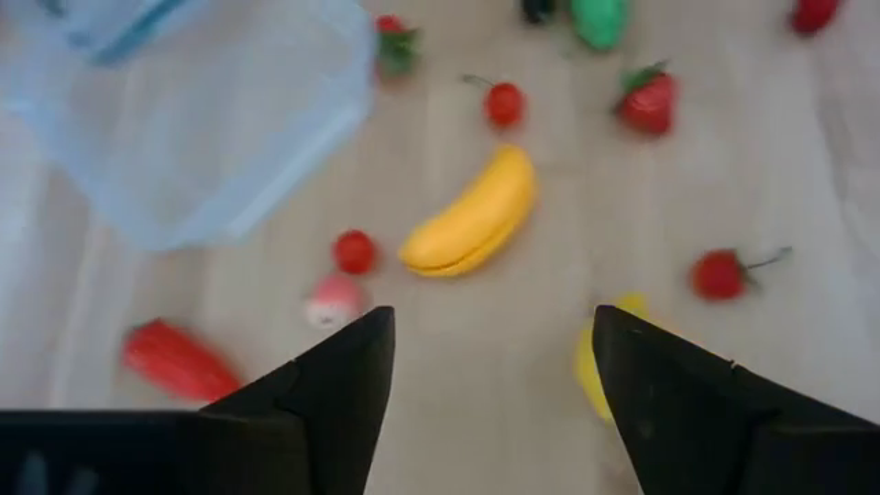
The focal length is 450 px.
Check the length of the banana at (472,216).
~3.4in.
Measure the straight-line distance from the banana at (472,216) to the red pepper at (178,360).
~7.0in.
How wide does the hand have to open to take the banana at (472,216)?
~1.5in.
